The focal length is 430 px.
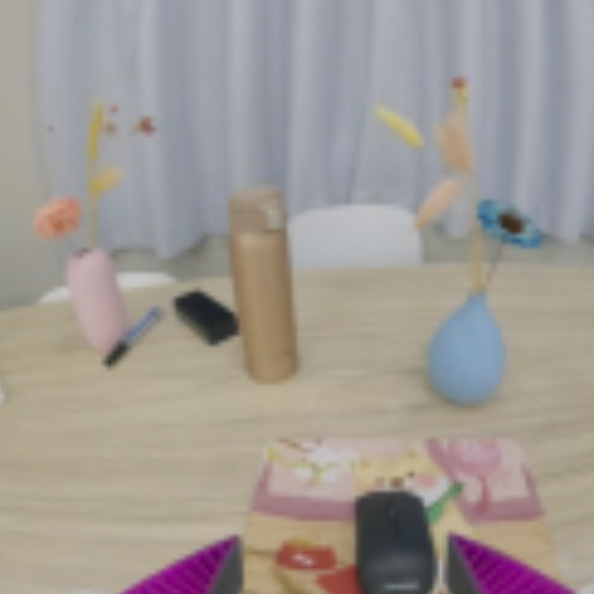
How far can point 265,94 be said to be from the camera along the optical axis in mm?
948

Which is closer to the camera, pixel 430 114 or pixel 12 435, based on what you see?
pixel 12 435

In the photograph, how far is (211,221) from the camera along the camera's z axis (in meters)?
1.116

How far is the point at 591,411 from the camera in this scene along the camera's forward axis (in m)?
0.405

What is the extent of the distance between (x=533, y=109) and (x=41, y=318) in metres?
1.214

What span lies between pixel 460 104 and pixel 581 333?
43.4cm

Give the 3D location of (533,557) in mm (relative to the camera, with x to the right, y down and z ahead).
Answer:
(189, 204, 257)

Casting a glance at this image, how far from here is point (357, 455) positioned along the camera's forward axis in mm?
378

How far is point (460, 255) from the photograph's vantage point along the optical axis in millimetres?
1200

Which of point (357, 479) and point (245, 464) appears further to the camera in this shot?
point (245, 464)

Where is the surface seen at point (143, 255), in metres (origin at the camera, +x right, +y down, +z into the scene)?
(-0.442, -0.134, 1.177)

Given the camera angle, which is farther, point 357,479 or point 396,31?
point 396,31

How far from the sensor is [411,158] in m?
1.055

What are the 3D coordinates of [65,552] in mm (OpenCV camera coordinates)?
(-219, 212, 289)

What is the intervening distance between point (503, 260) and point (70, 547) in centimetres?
132.2

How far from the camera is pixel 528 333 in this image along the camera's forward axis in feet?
1.833

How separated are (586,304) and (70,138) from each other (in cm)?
122.8

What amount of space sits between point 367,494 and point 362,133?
919 millimetres

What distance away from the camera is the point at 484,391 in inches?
15.88

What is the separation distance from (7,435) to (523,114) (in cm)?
124.9

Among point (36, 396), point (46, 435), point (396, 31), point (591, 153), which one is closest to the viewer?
point (46, 435)

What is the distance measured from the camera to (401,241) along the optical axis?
1.120 meters

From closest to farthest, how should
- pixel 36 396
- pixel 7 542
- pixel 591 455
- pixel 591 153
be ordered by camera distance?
pixel 7 542
pixel 591 455
pixel 36 396
pixel 591 153
